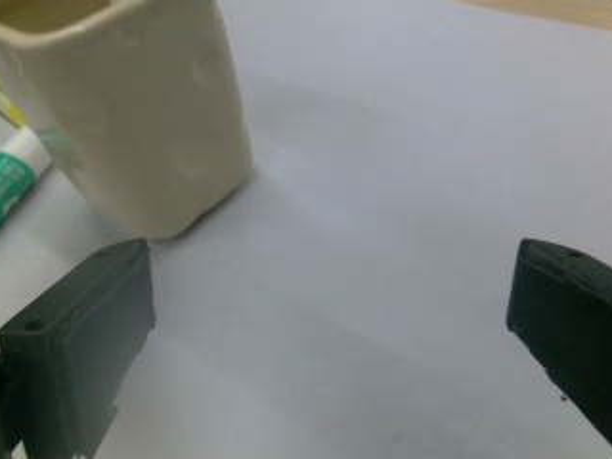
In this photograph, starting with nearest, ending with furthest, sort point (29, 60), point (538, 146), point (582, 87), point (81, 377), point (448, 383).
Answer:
point (81, 377), point (29, 60), point (448, 383), point (538, 146), point (582, 87)

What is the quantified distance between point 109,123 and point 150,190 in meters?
0.036

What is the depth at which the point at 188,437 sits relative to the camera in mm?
148

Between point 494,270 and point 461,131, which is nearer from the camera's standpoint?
point 494,270

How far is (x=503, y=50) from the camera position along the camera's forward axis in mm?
295

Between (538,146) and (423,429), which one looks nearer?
(423,429)

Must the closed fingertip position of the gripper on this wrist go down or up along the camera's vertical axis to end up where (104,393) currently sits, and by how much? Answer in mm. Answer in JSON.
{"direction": "down", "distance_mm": 22}

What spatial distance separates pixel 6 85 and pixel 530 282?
7.33 inches

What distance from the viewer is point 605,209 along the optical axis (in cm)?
19.8

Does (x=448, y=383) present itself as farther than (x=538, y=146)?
No

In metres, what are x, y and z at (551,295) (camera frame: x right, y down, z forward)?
(0.048, 0.013, 0.082)

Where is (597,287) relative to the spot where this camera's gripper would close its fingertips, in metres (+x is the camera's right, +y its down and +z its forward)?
(0.045, 0.004, -0.040)

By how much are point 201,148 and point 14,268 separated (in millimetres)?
118

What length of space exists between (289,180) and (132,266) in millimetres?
150

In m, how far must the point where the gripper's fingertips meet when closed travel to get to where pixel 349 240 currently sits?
0.088

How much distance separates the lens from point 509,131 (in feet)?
0.786

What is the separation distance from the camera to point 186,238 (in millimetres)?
208

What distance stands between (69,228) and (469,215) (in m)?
0.207

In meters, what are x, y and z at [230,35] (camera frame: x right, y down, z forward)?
(-0.064, -0.165, 0.349)

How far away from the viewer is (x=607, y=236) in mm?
188

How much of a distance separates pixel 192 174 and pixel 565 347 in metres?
0.156

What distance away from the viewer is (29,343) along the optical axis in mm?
57

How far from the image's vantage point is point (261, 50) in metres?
0.325

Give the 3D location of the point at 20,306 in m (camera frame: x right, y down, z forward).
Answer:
(-0.135, 0.036, 0.190)

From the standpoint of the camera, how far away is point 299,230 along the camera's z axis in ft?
0.673

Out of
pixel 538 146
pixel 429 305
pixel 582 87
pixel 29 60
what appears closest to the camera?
pixel 29 60

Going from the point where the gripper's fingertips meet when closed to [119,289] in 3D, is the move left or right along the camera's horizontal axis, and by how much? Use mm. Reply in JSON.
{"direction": "left", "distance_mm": 41}
